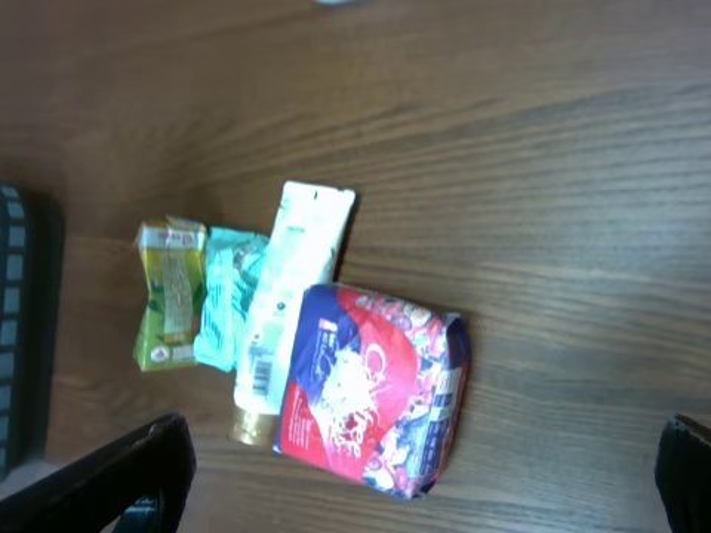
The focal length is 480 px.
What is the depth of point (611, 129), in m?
0.315
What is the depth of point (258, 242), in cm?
41.8
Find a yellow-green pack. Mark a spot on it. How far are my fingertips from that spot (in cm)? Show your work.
Where the fingertips would meet: at (421, 440), depth ≈ 9.5 cm
Yellow-green pack: at (171, 239), depth ≈ 41.8 cm
Ahead = object depth - fingertip depth = 41.8 - 9.5 = 32.3 cm
Right of the fingertips ≈ -22.0 cm
Down from the fingertips ≈ -5.7 cm
Distance = √(ahead² + right² + down²) = √(32.3² + (-22.0)² + (-5.7)²) = 39.5 cm
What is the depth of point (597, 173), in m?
0.318
